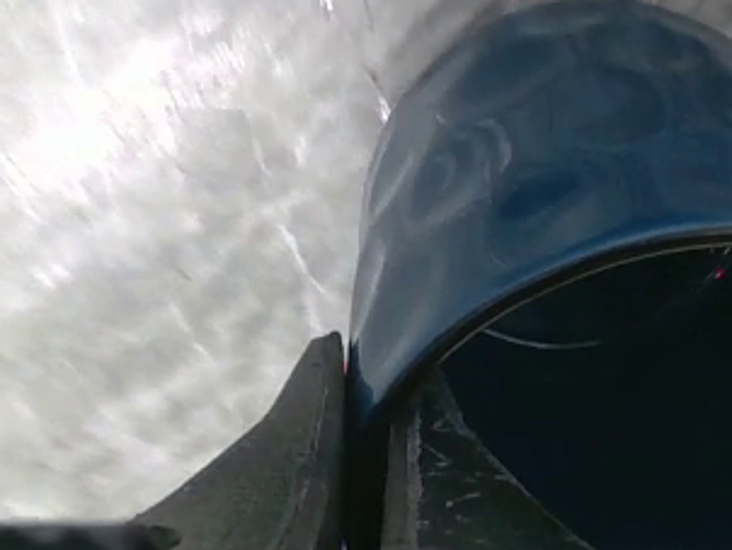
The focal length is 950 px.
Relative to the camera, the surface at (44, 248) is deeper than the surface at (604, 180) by 10.0 cm.
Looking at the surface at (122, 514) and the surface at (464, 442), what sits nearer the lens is the surface at (464, 442).
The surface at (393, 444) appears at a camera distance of 10.2 cm.
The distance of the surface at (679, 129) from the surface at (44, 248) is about 14.6 cm.
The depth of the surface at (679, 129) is 12.2 cm.
